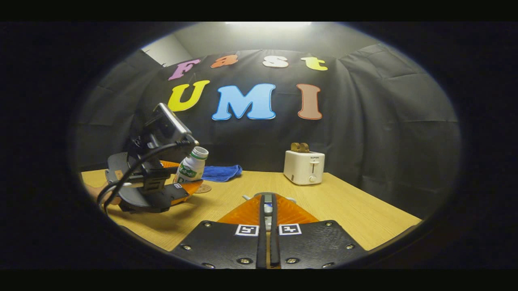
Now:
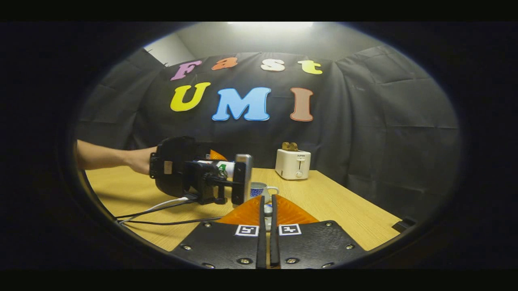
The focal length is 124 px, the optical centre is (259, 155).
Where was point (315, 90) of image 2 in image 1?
[322, 87]
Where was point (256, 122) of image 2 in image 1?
[260, 121]
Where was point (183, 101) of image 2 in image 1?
[181, 100]
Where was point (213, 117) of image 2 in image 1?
[214, 116]
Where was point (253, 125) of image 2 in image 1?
[258, 125]
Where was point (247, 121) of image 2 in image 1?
[250, 120]
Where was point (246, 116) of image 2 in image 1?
[249, 115]
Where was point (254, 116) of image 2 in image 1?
[258, 115]
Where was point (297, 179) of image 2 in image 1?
[310, 184]
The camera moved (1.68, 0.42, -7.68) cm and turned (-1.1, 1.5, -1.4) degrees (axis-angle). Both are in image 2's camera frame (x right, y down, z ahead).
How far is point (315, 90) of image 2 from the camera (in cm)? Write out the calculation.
In image 1: (322, 87)
Lens distortion: too large to triangulate
Estimated depth ≈ 69.7 cm
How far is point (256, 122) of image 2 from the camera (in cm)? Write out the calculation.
In image 1: (260, 121)
Lens distortion: too large to triangulate
Estimated depth ≈ 72.3 cm
